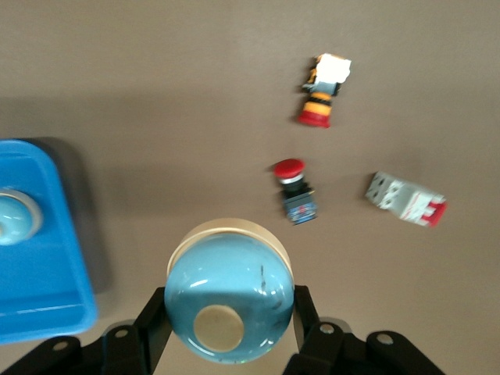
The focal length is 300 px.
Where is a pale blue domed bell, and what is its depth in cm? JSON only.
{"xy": [229, 298], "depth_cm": 11.6}
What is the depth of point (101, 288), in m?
0.418
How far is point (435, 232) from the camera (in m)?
0.454
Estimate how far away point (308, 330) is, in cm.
11.7
